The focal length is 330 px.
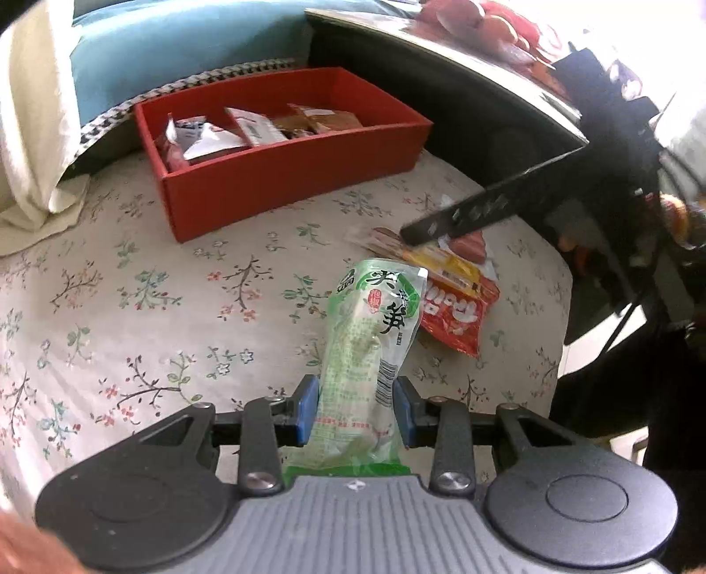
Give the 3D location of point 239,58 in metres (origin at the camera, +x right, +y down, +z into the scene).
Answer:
(-0.153, -0.327, 0.324)

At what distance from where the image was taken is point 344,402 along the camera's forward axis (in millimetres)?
144

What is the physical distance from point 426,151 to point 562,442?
43.1 cm

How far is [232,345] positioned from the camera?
8.40 inches

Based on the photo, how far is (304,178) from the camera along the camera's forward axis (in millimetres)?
281

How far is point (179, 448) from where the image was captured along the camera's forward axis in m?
0.07

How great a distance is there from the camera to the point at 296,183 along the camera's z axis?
0.28 m

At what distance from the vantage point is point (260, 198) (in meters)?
0.27

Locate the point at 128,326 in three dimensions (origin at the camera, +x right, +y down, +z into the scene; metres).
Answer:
(-0.165, 0.015, 0.198)

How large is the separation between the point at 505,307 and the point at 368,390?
0.710 ft

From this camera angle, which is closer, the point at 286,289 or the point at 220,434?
the point at 220,434

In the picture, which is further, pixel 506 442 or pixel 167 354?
pixel 167 354

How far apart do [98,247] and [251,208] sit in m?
0.15

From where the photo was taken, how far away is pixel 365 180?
0.34 m

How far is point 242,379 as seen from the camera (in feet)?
0.67

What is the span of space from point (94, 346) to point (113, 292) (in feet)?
0.15

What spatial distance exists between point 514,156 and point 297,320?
1.098ft

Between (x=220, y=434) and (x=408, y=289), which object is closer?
(x=220, y=434)

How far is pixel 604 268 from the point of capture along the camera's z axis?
0.559 feet

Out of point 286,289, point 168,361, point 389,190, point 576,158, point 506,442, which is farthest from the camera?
point 389,190

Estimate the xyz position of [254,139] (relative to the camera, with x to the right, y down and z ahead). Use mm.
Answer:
(-96, -159, 276)

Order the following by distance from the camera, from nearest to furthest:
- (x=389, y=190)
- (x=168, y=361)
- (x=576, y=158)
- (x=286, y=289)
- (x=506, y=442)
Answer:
(x=506, y=442)
(x=576, y=158)
(x=168, y=361)
(x=286, y=289)
(x=389, y=190)

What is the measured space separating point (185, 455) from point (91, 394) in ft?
0.57
